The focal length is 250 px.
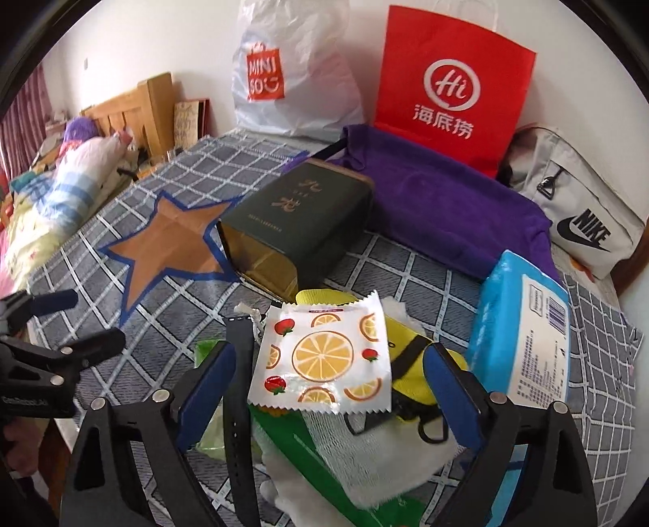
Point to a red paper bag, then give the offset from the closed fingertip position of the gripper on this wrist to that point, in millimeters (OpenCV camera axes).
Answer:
(450, 81), offset (177, -323, 122)

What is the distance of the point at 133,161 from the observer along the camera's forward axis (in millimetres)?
747

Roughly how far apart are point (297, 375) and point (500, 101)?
420 mm

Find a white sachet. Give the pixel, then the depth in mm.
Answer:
[324, 357], 113 mm

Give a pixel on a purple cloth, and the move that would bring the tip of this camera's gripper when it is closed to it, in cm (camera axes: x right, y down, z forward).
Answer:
(446,202), offset (15.9, -13.8, 17.8)

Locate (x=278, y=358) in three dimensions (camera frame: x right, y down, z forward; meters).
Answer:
(-0.025, 0.041, 0.117)

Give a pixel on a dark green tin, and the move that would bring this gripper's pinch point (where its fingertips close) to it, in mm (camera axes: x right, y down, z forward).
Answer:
[300,223], offset (-21, -73, 40)

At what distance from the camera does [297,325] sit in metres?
0.13

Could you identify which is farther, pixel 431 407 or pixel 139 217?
pixel 139 217

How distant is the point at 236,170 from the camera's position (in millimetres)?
321

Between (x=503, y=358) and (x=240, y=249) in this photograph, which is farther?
(x=240, y=249)

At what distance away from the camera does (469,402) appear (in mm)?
65

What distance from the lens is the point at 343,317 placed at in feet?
0.42

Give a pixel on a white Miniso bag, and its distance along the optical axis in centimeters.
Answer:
[292, 81], 28.6 centimeters

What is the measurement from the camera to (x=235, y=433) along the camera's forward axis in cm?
10.4

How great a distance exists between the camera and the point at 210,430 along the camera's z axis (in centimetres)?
11.0

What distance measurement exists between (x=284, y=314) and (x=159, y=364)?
0.12 metres

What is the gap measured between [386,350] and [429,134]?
371 mm

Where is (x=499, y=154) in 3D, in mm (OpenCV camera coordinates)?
(269, -193, 294)

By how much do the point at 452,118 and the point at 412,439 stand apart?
0.41 m

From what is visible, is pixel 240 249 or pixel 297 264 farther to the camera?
pixel 240 249

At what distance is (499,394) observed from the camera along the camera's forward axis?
65 mm

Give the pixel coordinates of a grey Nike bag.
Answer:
[580,219]
